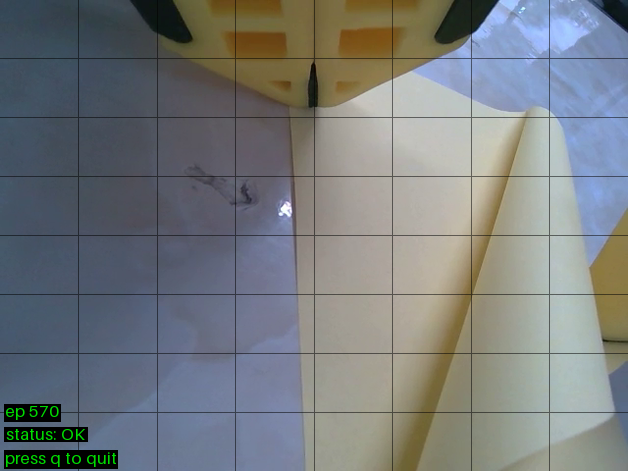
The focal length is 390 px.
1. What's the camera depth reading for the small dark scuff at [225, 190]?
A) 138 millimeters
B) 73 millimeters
B
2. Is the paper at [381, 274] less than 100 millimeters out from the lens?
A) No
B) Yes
B
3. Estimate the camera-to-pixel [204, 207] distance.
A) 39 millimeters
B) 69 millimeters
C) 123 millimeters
B
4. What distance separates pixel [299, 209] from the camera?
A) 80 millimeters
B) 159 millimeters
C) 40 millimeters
A
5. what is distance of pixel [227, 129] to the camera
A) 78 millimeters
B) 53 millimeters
A
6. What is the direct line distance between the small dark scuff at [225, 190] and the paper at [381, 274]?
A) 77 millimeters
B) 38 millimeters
B
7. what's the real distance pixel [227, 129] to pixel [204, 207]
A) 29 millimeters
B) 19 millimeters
B
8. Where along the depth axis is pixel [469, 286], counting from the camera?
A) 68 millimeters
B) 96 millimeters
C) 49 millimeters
B
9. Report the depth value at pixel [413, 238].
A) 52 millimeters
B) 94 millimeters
B
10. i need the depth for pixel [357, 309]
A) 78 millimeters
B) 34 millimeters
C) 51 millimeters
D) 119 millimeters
A
